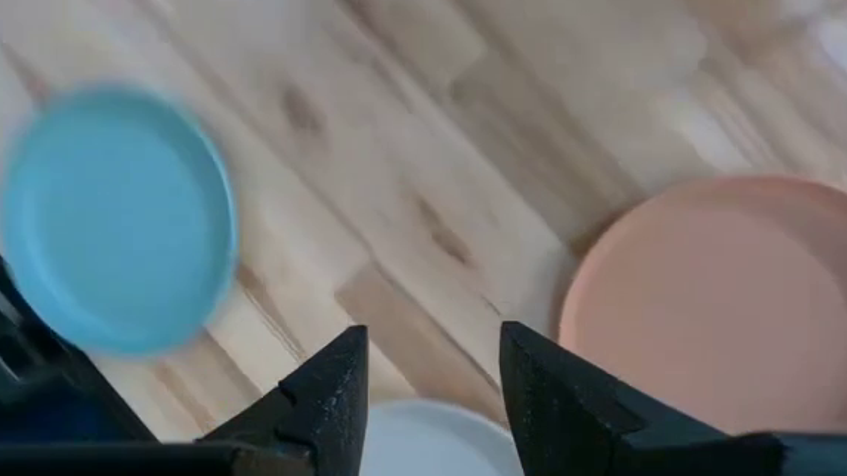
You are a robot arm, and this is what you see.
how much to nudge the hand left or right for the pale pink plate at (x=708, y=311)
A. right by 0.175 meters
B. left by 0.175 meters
A. right by 0.175 meters
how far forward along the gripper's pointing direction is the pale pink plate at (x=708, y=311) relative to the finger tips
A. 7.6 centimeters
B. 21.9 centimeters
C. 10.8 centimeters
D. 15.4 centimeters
D. 15.4 centimeters
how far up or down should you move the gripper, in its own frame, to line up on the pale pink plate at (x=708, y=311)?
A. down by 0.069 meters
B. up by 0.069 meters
A. down by 0.069 meters
